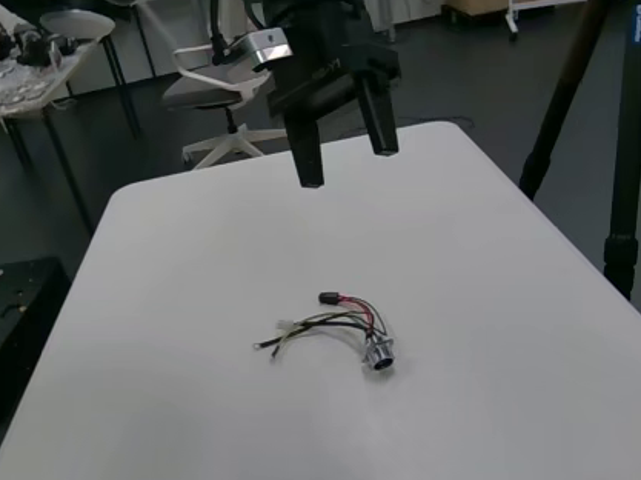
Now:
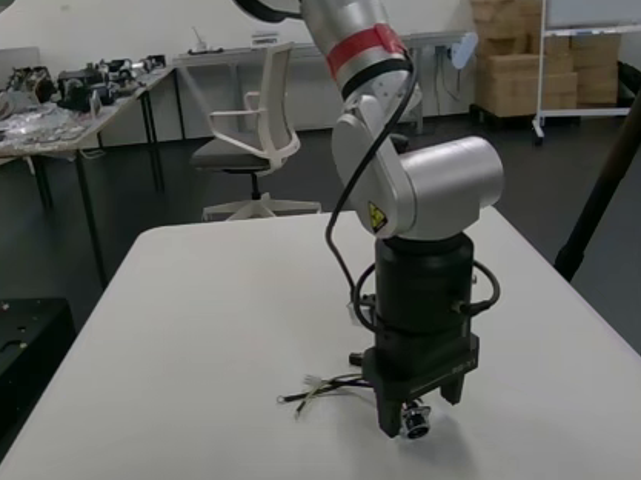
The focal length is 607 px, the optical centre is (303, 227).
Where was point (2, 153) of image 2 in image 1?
out of view
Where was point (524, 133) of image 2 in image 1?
[498, 29]
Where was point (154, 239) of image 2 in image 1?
[129, 195]
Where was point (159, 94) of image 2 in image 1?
[121, 34]
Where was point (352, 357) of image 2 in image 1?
[322, 296]
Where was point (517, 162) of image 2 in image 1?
[490, 62]
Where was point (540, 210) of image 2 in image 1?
[517, 109]
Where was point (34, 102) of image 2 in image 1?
out of view
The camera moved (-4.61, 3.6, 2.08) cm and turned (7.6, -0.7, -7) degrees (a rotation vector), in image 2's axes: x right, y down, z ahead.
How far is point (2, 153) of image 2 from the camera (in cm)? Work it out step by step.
Match in image 1: out of view, so can't triangulate
Depth ≈ 229.2 cm
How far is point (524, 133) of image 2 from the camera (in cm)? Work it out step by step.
Match in image 1: (498, 29)
Lens distortion: small
With the camera's turn undone = (498, 29) rotated by (-7.6, 0.7, 7) degrees = (517, 139)
Disparity in x = 517 - 524 = -7 px, too small to triangulate
Depth ≈ 461.0 cm
